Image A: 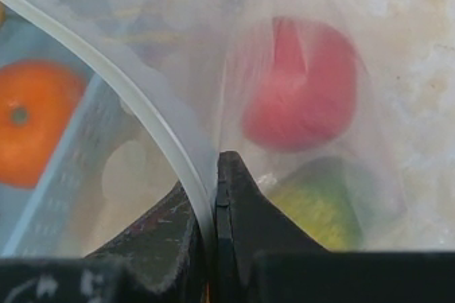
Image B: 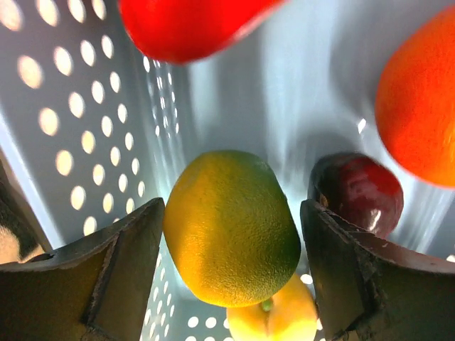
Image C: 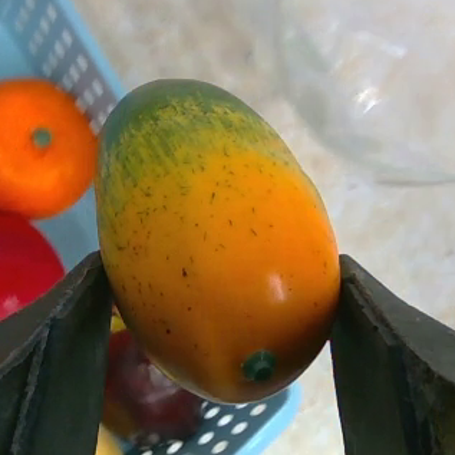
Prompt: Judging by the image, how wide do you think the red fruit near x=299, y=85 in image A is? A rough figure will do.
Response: approx. 66 mm

